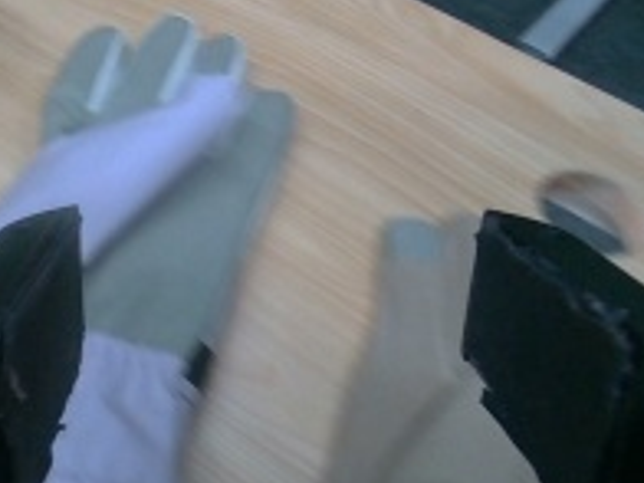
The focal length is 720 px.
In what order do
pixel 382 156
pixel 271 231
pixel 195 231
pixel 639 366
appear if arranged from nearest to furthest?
pixel 639 366 → pixel 195 231 → pixel 271 231 → pixel 382 156

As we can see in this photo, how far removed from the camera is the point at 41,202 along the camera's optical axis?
25.7 cm

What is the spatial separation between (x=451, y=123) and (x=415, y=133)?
0.071 ft

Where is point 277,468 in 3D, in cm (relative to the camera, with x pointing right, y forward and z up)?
(-1.6, 25.5, -8.0)

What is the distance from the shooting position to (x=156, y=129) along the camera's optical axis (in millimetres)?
273

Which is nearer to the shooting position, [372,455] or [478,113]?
[372,455]

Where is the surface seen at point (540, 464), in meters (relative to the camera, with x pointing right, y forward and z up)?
(0.024, 0.087, -0.026)

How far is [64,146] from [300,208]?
4.26 inches

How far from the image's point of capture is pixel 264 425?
26.3 cm

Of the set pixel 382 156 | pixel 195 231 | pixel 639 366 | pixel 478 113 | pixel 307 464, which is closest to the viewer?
pixel 639 366

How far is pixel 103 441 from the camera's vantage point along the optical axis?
21.6 cm

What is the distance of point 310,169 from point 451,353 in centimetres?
11.1

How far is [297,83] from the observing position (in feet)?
1.223

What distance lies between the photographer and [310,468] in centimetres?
25.8

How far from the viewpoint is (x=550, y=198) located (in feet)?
1.170

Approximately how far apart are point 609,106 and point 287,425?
0.835 feet

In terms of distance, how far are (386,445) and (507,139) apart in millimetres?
180

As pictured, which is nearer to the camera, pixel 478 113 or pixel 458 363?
pixel 458 363

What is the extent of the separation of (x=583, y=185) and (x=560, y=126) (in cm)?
3.9

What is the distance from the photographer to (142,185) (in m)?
0.267

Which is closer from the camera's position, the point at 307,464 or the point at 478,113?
the point at 307,464

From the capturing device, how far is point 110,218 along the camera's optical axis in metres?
0.260

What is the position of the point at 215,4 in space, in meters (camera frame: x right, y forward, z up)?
(-0.061, 0.398, 0.134)
